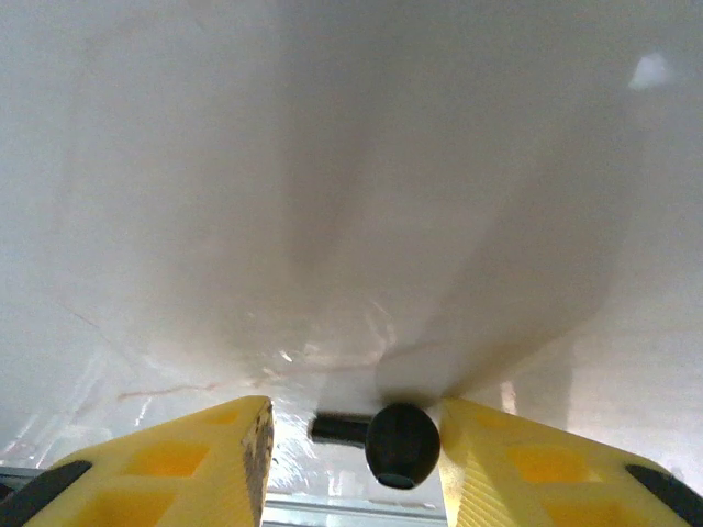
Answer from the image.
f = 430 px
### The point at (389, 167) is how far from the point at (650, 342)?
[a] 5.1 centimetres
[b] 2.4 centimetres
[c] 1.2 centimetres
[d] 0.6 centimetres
a

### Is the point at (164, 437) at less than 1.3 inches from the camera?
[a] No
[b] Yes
a

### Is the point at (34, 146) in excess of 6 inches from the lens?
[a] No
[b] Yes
a

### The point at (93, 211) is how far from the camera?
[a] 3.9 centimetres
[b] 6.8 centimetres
b

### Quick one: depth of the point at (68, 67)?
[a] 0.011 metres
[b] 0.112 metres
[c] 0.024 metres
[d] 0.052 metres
d

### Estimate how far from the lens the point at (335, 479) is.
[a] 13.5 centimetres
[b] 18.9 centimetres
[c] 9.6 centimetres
a

